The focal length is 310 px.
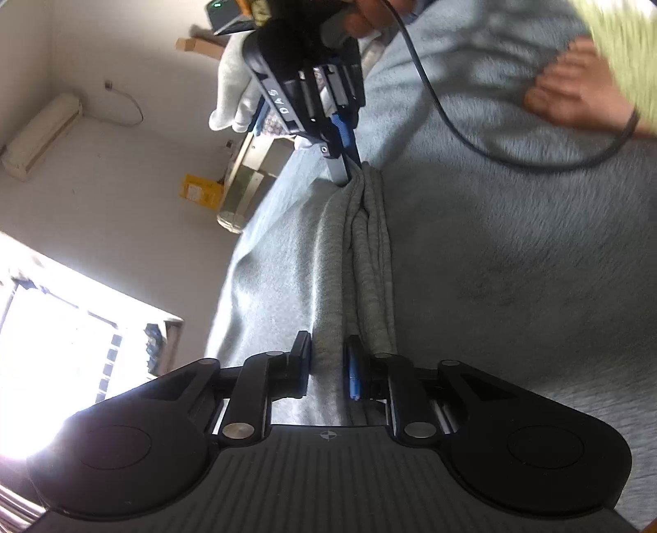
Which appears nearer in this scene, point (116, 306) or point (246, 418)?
point (246, 418)

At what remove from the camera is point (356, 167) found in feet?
0.812

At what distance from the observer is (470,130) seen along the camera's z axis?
17.9 cm

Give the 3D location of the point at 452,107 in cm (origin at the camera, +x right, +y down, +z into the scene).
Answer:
(9.4, -12.6, 20.1)

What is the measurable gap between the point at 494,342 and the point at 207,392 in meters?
0.113

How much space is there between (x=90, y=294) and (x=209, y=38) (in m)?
1.755

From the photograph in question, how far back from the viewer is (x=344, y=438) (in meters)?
0.060

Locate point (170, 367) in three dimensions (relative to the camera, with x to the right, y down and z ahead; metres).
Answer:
(-0.877, 0.527, 1.496)

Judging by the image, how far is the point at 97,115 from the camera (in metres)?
1.671

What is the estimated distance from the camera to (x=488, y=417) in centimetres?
6.1

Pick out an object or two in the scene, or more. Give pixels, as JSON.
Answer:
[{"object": "black cable", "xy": [467, 141]}]

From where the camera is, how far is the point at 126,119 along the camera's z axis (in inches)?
68.34

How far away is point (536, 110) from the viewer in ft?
0.458

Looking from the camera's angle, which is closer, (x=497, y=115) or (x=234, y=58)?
(x=497, y=115)

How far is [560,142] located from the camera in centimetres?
11.9

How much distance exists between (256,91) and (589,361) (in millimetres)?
552

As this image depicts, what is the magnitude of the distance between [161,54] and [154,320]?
170.2 cm

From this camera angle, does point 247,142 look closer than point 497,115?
No
